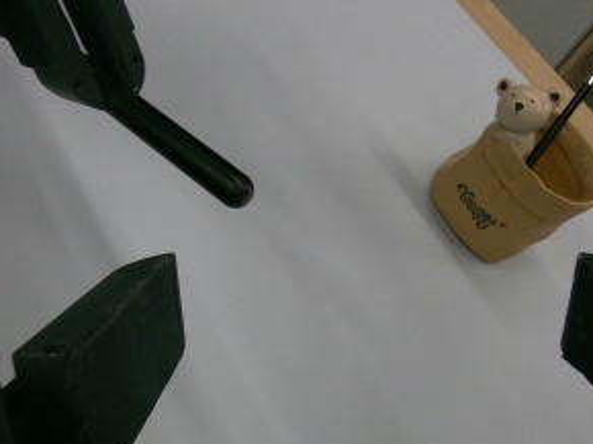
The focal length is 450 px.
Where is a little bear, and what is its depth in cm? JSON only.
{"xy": [526, 103], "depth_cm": 23.2}
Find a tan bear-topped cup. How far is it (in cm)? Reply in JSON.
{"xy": [506, 203], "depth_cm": 26.0}
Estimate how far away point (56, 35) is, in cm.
13.5
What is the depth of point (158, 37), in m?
0.308
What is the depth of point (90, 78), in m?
0.147
